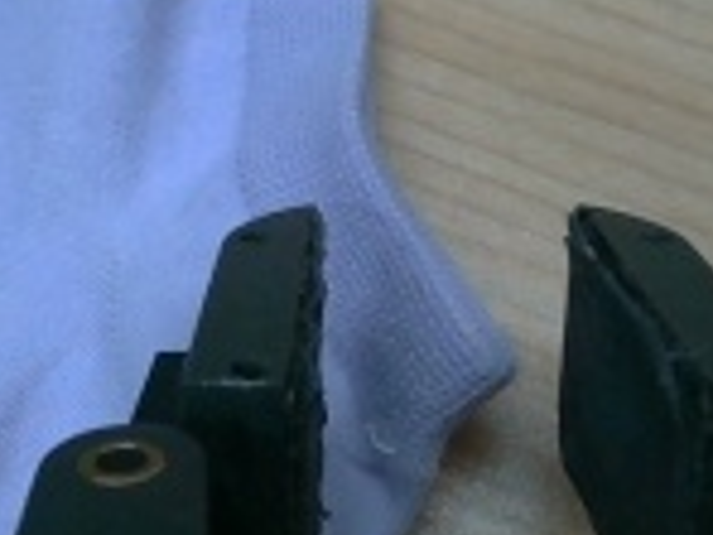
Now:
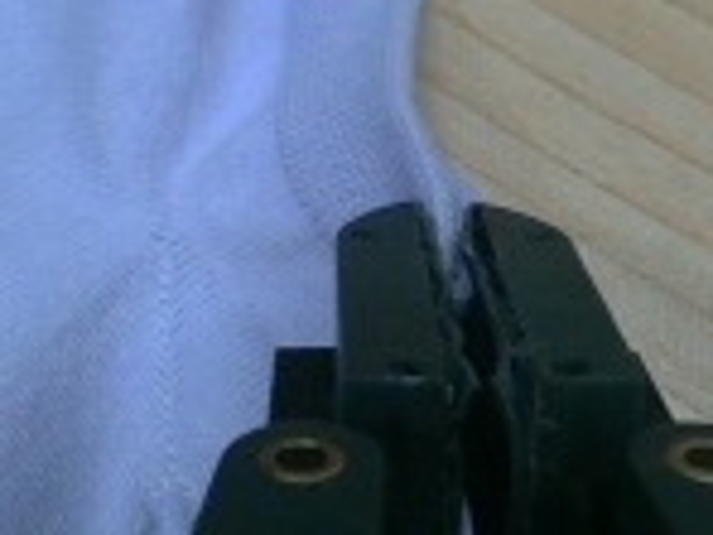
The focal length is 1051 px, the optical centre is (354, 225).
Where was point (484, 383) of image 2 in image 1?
on the gripper
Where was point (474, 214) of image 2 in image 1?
on the gripper
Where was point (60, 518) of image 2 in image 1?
out of view
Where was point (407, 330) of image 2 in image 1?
on the gripper
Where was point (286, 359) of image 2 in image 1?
on the gripper
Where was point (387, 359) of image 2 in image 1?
on the gripper
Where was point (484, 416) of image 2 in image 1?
on the gripper
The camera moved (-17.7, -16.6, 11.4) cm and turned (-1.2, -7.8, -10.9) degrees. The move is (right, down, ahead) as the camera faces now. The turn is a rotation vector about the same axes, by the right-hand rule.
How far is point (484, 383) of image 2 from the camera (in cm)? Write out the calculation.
Match in image 1: it moves with the camera, so can't triangulate
Estimated depth ~ 8.6 cm
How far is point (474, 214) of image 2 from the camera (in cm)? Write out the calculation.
Match in image 1: it moves with the camera, so can't triangulate
Estimated depth ~ 9.7 cm
